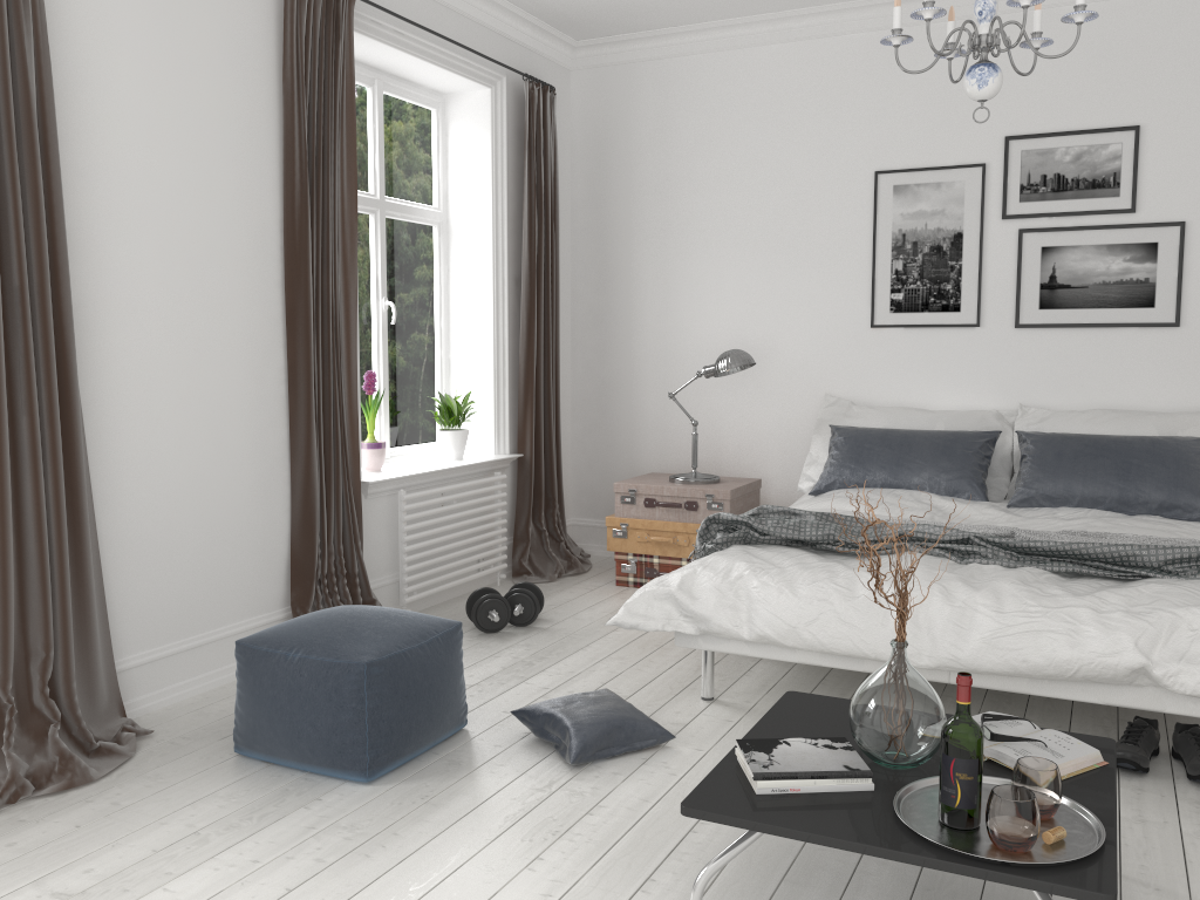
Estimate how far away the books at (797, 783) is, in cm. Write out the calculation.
Edge pixels: (737, 762), (873, 787)
True size ~ 30.7 cm
Size in pixels = sqrt((873 - 737)**2 + (787 - 762)**2) = 138 px
Focal length ~ 1040 px
Depth = focal length * true size / size in pixels = 1040 * 30.7 / 138 = 231.4 cm
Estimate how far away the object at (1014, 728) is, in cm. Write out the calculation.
Edge pixels: (981, 729), (1041, 729)
True size ~ 14.0 cm
Size in pixels = 1041 - 981 = 60 px
Depth = focal length * true size / size in pixels = 1040 * 14.0 / 60 = 242.7 cm
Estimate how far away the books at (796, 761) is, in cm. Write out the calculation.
Edge pixels: (744, 759), (862, 757)
True size ~ 26.3 cm
Size in pixels = sqrt((862 - 744)**2 + (759 - 757)**2) = 118 px
Depth = focal length * true size / size in pixels = 1040 * 26.3 / 118 = 231.8 cm
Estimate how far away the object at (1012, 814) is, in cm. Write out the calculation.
Edge pixels: (1012, 783), (1012, 852)
True size ~ 13.0 cm
Size in pixels = 852 - 783 = 69 px
Depth = focal length * true size / size in pixels = 1040 * 13.0 / 69 = 195.9 cm
